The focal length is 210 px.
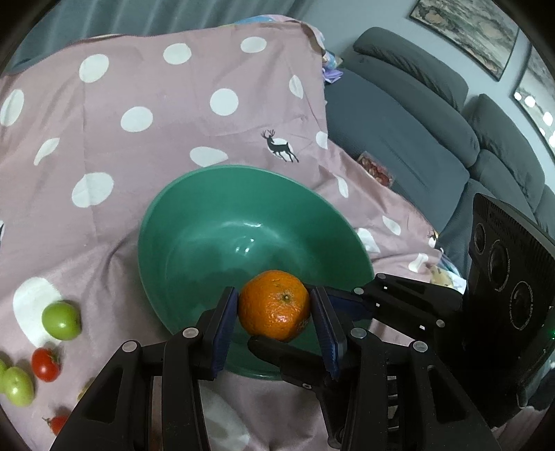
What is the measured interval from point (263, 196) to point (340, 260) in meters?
0.12

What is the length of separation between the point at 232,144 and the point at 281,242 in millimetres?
251

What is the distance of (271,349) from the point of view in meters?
0.09

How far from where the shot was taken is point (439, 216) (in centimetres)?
54.1

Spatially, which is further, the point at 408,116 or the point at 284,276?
the point at 408,116

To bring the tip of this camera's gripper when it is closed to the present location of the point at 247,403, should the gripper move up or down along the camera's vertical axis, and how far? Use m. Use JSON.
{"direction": "down", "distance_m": 0.099}

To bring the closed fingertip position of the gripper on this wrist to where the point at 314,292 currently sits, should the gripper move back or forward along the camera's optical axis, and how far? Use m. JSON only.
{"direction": "back", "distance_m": 0.019}

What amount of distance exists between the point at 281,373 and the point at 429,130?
875 millimetres

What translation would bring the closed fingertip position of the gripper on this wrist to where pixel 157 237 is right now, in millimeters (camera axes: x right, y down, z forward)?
(-96, -34, 24)

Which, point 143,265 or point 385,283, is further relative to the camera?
point 385,283

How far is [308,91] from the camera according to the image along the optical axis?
0.47m

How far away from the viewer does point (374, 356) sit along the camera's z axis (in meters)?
0.06

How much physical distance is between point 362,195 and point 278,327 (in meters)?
0.53

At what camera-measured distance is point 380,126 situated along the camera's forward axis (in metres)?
0.56

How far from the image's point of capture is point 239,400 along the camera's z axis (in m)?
0.13

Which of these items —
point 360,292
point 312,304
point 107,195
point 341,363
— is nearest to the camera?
point 341,363

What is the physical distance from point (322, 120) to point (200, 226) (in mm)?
511

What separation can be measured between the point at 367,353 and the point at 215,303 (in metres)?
0.16

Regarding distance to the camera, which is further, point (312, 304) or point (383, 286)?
point (383, 286)

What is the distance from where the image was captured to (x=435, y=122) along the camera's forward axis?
54.6 cm

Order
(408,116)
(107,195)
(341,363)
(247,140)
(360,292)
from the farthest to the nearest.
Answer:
1. (408,116)
2. (247,140)
3. (107,195)
4. (360,292)
5. (341,363)

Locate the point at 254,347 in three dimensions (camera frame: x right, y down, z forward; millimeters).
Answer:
(-11, 56, 98)

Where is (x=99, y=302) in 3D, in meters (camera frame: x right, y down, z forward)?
(-0.149, 0.055, 0.128)

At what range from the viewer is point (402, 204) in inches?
20.84

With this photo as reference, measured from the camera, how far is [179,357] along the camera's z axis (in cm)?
6.0

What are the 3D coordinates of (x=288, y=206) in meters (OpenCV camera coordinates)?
(0.015, -0.036, 0.254)

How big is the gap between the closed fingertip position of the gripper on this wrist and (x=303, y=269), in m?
0.13
